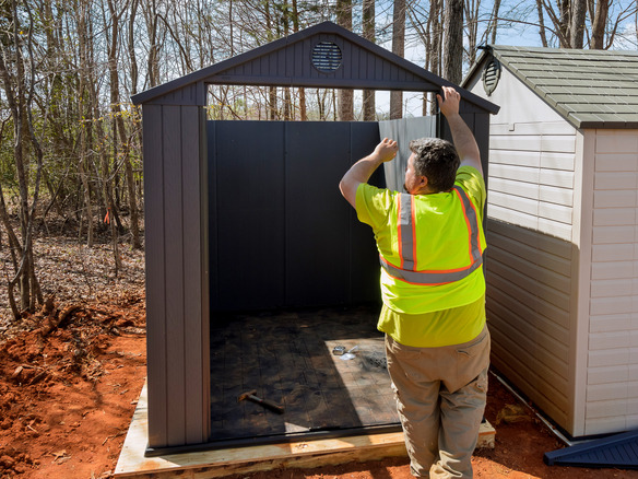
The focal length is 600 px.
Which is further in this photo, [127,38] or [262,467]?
[127,38]

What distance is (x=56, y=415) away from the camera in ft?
12.9

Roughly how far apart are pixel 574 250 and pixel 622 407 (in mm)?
1030

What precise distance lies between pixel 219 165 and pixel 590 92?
3378mm

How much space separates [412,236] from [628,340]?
2.09 metres

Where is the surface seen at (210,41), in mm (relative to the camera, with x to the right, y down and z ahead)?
(-1758, -3226, 9862)

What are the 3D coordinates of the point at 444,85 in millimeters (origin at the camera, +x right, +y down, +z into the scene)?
(692, -848, 3261)

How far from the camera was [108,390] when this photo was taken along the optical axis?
4.36m

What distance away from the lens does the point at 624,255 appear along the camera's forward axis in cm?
342

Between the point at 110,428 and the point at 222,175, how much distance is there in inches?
106

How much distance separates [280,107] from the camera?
11.0 metres

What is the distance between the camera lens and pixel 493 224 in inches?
187

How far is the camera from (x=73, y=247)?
864 centimetres

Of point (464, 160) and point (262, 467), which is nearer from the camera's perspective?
point (464, 160)

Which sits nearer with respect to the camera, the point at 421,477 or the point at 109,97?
the point at 421,477

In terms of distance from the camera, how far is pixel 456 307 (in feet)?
7.35

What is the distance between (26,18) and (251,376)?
684cm

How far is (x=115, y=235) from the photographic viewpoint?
7283 millimetres

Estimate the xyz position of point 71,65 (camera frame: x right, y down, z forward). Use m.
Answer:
(-3.15, -2.23, 7.87)

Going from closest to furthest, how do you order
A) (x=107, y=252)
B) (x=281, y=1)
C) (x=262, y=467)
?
1. (x=262, y=467)
2. (x=107, y=252)
3. (x=281, y=1)

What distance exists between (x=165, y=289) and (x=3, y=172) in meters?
7.27

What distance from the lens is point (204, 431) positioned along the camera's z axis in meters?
3.30

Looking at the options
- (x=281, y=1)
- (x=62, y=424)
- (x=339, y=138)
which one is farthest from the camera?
(x=281, y=1)
